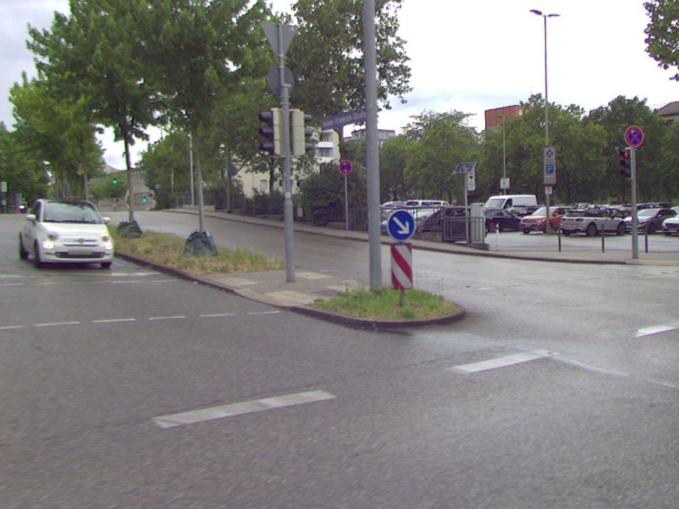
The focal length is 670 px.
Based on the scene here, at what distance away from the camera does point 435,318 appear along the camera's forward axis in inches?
341

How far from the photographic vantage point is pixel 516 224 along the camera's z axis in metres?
42.7

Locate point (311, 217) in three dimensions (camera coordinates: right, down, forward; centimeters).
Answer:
(-130, -170, 3138)

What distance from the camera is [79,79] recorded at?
21066mm

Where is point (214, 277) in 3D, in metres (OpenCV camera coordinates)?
(-2.40, 0.42, 12.98)

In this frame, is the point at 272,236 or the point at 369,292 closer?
the point at 369,292

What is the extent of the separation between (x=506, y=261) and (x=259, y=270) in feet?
22.9

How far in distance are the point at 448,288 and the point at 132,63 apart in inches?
372

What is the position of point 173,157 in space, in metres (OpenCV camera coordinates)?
(-14.46, -8.16, 58.03)

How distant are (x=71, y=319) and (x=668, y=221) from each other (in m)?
35.6

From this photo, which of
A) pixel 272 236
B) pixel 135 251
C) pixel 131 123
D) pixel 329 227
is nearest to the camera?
pixel 135 251

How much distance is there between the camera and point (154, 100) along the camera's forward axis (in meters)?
22.7

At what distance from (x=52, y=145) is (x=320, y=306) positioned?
150ft

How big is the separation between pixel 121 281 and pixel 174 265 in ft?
7.43

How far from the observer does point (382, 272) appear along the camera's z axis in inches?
377

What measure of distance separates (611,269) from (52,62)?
16640 mm

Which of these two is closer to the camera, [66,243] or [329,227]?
[66,243]

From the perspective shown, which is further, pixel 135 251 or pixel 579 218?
pixel 579 218

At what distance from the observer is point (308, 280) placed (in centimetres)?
1276

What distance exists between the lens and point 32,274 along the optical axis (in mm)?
13050

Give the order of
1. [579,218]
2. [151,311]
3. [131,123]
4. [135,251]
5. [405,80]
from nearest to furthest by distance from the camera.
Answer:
[151,311] < [135,251] < [131,123] < [405,80] < [579,218]

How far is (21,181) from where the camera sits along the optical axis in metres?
76.4

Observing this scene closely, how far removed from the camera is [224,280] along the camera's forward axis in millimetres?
12581
